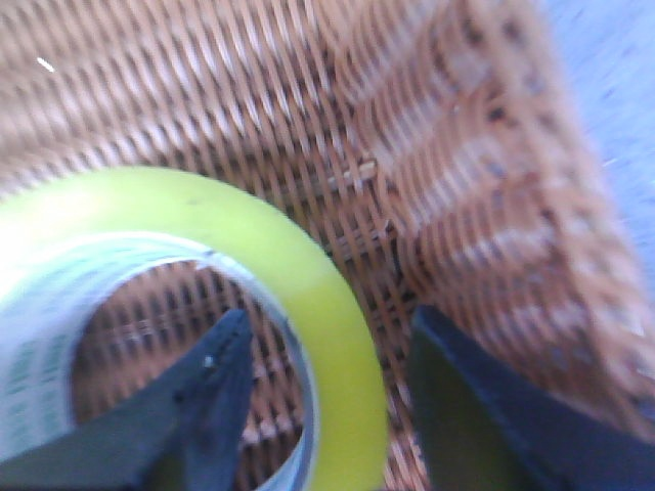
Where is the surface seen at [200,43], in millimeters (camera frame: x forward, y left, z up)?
(170, 43, 61)

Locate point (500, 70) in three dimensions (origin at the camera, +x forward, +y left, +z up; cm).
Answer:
(11.8, -4.0, 3.6)

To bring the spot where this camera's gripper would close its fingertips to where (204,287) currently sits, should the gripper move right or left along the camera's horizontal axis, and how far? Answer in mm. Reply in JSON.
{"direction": "left", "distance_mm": 40}

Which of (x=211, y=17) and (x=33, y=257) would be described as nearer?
(x=33, y=257)

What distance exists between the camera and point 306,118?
16.8 cm

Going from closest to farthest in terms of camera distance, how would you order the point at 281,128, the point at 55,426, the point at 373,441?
the point at 373,441 → the point at 55,426 → the point at 281,128

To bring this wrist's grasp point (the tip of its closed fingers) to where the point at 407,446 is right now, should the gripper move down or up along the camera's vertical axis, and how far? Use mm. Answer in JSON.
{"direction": "down", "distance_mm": 36}

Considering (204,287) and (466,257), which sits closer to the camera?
(466,257)

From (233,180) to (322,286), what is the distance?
6.9 centimetres

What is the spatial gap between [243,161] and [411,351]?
89mm

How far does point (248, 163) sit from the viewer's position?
16.8cm

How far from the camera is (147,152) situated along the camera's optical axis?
0.167m

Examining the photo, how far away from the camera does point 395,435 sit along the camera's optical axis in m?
0.158

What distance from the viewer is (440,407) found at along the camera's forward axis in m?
0.089

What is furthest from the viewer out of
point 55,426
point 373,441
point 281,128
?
point 281,128

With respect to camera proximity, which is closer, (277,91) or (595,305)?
(595,305)

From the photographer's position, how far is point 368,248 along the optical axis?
164 mm

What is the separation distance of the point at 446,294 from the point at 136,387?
101mm

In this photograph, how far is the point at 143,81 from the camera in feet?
0.557

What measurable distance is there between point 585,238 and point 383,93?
7.4 cm

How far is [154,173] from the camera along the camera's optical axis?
0.112 metres

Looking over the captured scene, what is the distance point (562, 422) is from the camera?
66 mm

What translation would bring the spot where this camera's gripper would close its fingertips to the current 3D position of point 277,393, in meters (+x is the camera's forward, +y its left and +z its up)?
(0.044, 0.016, -0.020)

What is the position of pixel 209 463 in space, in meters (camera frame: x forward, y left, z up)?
(0.077, 0.018, -0.036)

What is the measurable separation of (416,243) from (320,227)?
0.031 m

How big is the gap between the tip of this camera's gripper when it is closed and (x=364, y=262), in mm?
53
